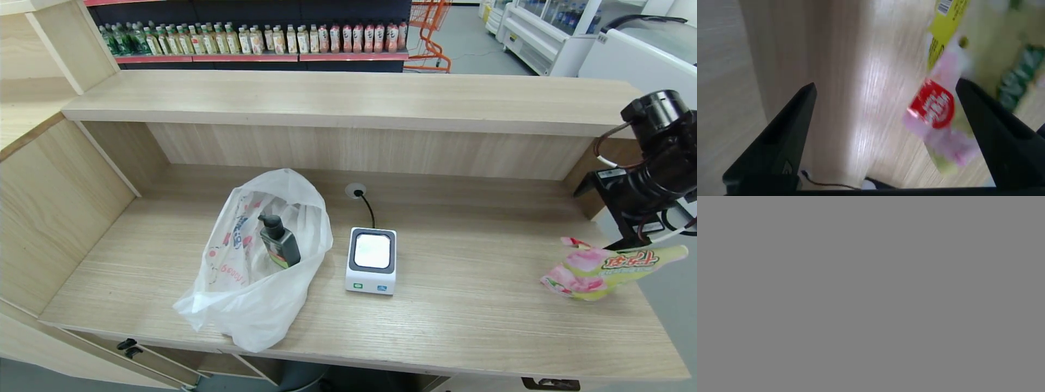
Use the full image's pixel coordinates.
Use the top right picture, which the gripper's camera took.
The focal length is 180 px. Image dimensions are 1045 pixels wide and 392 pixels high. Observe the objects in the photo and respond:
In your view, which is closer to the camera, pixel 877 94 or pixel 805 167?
pixel 877 94

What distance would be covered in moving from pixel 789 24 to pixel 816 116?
0.588 ft

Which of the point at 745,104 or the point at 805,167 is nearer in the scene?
the point at 745,104

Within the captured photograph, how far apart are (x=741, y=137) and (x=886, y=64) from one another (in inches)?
11.17

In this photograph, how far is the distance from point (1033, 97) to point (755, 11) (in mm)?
413

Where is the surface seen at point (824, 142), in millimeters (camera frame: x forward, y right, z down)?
(407, -105, 106)

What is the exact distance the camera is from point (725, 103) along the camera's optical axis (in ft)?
0.867

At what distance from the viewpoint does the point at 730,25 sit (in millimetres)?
238

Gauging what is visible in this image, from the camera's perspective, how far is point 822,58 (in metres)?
0.302

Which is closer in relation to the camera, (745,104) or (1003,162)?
(1003,162)

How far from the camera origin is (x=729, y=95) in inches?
10.48

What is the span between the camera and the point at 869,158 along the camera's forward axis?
0.390 metres

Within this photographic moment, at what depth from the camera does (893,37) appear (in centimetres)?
25.1

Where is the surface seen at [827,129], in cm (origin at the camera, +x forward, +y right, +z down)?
(38.4, -9.3, 7.3)

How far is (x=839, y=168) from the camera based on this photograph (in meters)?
0.439

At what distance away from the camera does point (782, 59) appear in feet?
1.076

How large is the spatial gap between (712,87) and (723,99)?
0.027 metres
